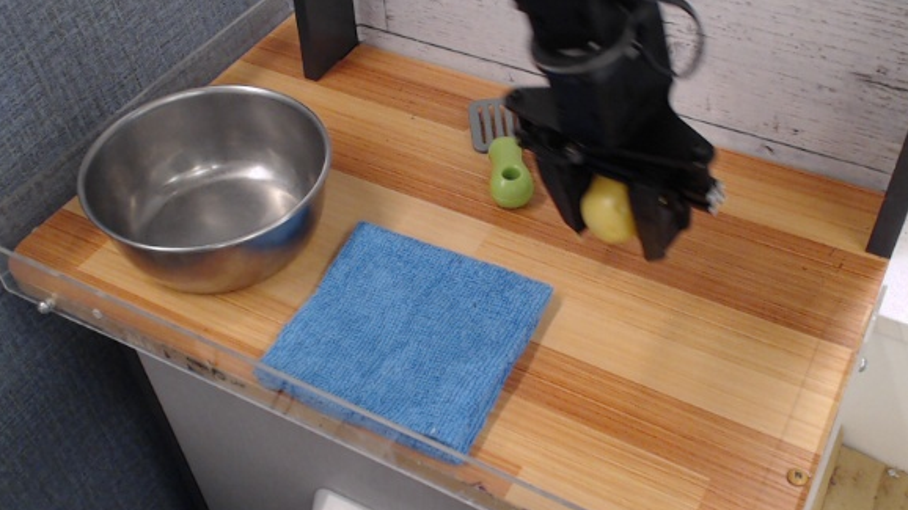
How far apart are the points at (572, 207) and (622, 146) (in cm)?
6.3
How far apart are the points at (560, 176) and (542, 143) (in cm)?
1.7
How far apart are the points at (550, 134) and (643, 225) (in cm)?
5.6
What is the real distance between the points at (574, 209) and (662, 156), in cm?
7.6
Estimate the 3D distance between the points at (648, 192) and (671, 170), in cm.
1.3
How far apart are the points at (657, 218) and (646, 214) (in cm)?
0.5
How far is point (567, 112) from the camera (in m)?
0.38
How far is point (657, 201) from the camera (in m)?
0.38
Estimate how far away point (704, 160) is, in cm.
36.2
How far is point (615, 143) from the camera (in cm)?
38.0
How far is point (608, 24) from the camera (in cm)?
35.0
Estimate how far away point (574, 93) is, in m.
0.37
